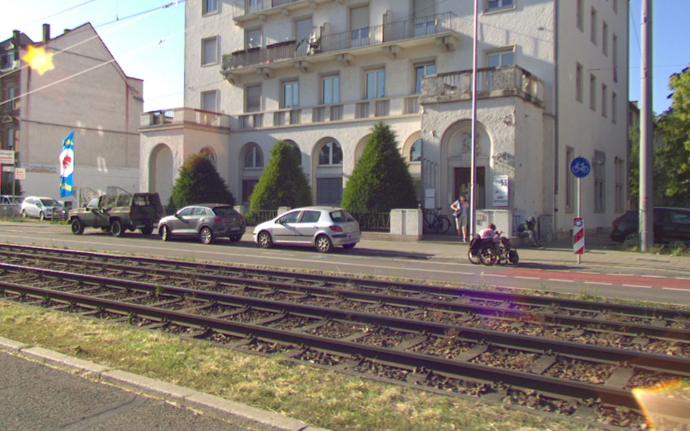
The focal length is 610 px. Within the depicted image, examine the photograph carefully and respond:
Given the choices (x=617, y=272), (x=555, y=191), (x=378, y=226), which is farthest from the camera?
(x=555, y=191)

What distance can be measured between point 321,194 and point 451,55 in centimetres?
993

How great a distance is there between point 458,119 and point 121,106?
44131mm

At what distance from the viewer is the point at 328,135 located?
33577mm

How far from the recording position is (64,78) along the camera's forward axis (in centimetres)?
5397

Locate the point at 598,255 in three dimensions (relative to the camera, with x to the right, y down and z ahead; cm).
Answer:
(799, 121, 2097)

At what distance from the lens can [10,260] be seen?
47.5ft

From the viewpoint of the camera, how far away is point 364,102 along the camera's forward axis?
3250cm

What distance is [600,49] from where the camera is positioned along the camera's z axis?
1442 inches

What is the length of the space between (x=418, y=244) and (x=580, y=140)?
1301cm

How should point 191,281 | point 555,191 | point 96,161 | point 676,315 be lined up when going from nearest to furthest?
point 676,315 → point 191,281 → point 555,191 → point 96,161

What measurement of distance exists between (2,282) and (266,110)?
87.5ft

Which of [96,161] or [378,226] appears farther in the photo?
[96,161]

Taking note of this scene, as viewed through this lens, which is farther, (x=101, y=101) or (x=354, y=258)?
(x=101, y=101)

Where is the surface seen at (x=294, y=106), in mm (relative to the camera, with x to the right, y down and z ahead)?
(-3140, -6494, 37266)

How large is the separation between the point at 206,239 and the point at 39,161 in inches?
1427

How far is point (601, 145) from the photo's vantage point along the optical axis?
36.9 meters

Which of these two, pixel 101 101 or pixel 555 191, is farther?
pixel 101 101

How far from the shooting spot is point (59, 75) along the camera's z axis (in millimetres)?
53591

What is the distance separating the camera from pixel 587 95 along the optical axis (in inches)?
1328

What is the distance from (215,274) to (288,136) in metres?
23.0

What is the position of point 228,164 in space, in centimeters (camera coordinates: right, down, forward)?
(-725, -305, 3738)

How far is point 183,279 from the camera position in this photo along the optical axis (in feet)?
37.7
